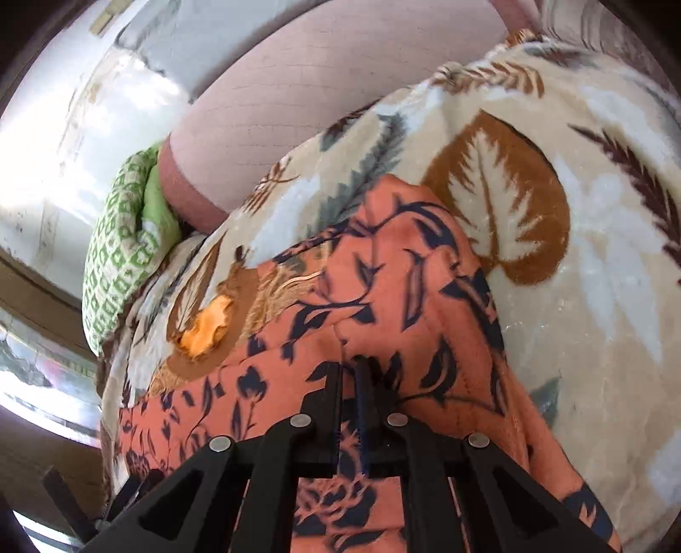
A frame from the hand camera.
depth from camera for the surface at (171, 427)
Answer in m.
It's about 0.184 m away.

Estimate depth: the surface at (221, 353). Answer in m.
0.190 m from the camera.

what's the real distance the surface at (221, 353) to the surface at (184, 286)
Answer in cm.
Approximately 20.2 cm.

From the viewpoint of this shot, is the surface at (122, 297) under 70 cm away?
Yes

